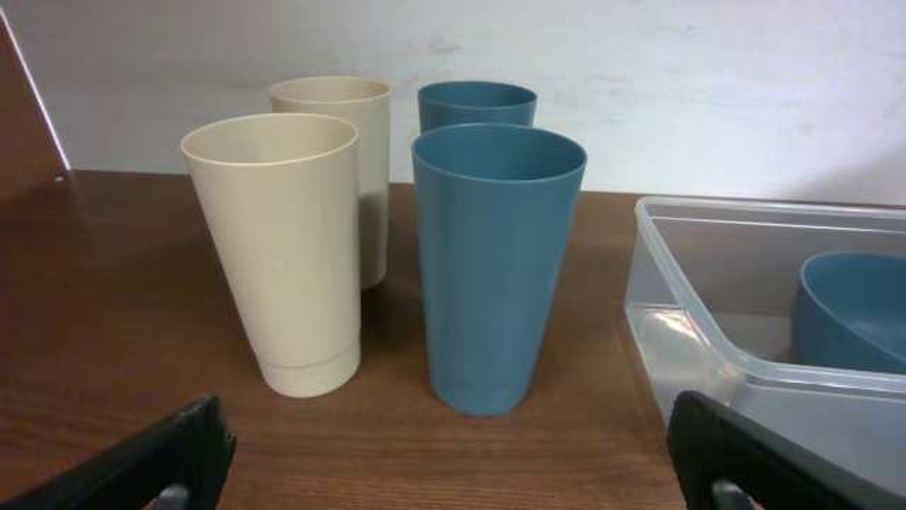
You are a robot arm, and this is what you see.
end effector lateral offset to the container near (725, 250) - Right 22 cm
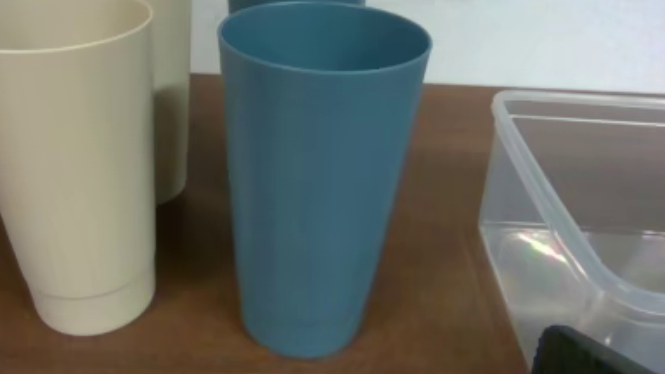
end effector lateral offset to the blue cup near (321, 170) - Right 2 cm
